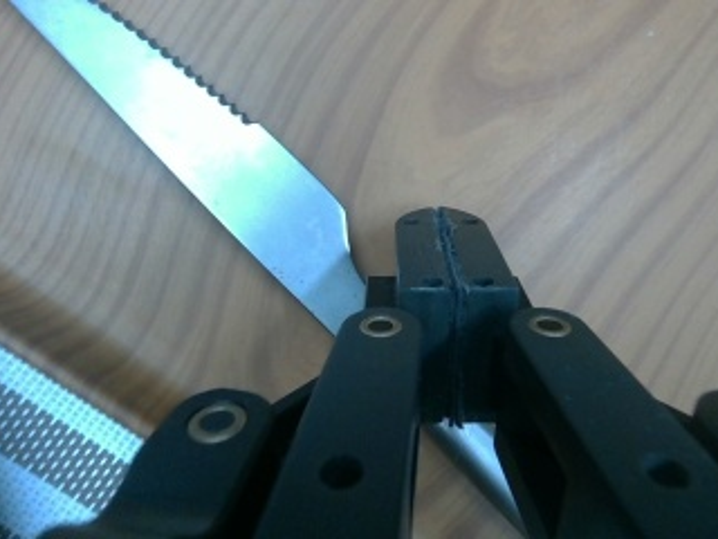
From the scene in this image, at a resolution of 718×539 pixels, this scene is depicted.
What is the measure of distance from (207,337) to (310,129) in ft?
0.166

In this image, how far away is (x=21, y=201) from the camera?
0.346 ft

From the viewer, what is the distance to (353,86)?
0.112m

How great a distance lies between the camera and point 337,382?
0.206 feet

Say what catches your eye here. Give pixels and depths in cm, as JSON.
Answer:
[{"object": "knife", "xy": [227, 178], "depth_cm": 10.7}]

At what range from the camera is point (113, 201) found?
10.7 centimetres

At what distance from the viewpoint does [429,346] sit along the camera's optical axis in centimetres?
8.0

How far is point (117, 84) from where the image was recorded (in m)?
0.108

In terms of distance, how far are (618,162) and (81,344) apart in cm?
12.6

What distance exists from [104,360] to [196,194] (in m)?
0.038

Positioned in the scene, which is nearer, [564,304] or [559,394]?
[559,394]

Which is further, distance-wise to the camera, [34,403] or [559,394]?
[34,403]

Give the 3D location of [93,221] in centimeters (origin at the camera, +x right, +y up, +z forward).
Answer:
(-5.5, 1.0, 10.6)

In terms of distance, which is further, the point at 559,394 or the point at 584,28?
the point at 584,28

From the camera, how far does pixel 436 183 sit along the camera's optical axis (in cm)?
11.1

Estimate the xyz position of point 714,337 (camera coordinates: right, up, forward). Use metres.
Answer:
(0.088, -0.017, 0.113)

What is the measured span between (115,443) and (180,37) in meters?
0.089

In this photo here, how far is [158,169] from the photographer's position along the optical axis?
0.108 metres
